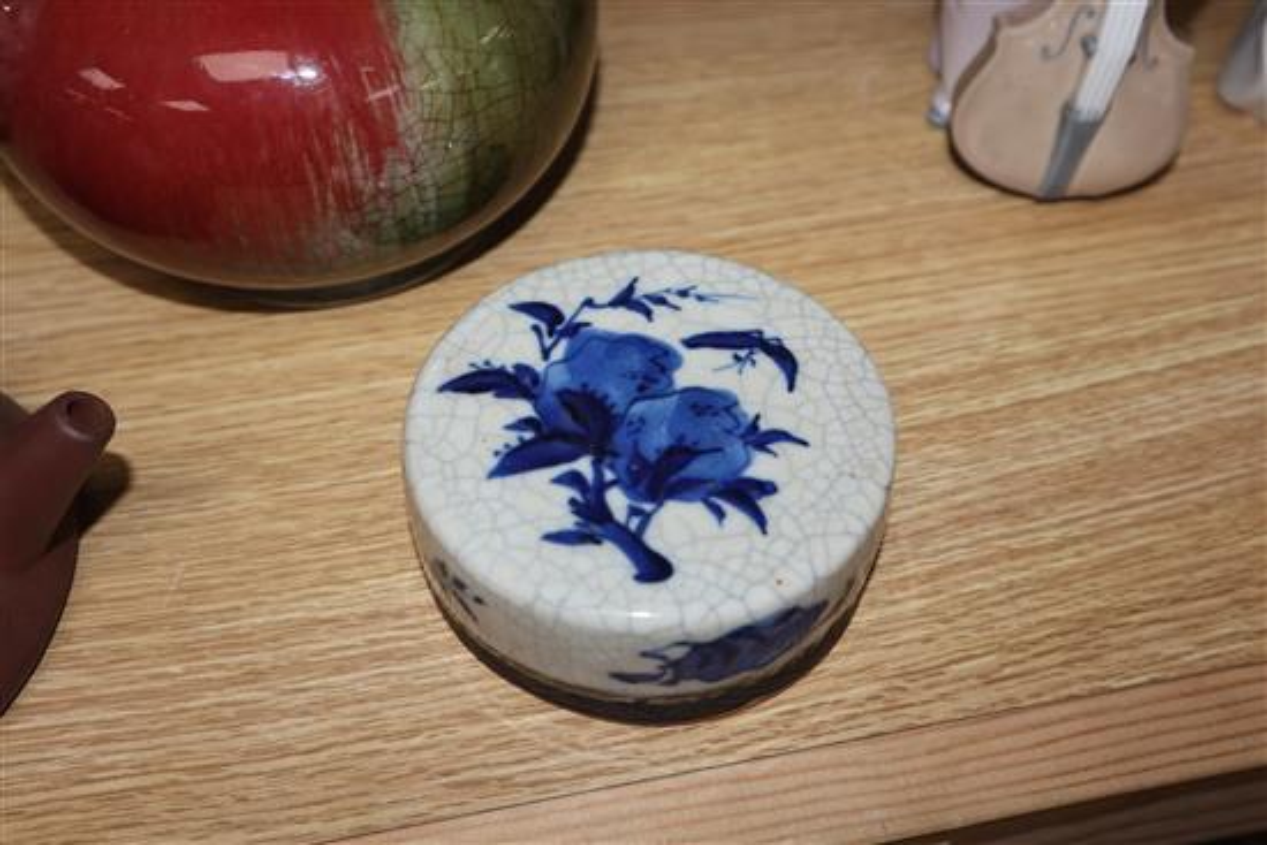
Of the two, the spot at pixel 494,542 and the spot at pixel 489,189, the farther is the spot at pixel 489,189.
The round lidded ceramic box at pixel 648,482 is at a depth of 494 millimeters.
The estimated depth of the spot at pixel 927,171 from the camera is 647 millimeters.
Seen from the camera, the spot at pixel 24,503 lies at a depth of 498 millimeters.
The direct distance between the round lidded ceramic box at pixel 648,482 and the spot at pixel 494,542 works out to 41 millimeters.
